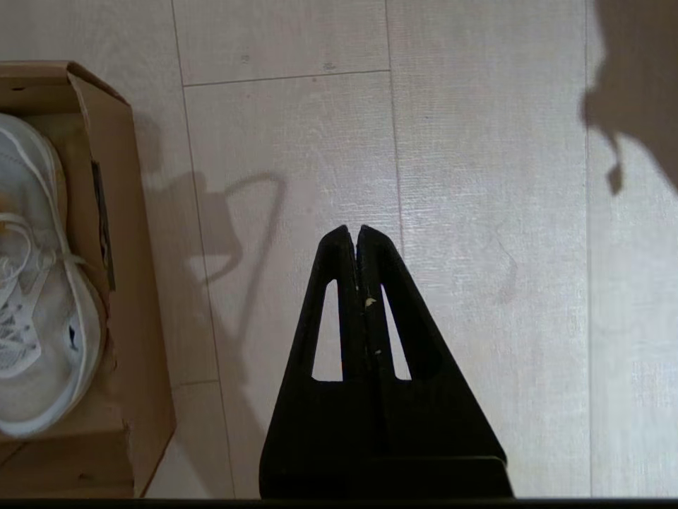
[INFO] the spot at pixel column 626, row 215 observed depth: 48.8 cm
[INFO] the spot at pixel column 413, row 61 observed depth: 44.5 cm
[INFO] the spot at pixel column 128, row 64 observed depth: 42.3 cm
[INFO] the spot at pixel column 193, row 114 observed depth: 43.3 cm
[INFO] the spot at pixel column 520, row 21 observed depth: 45.1 cm
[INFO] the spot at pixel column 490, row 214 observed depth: 47.3 cm
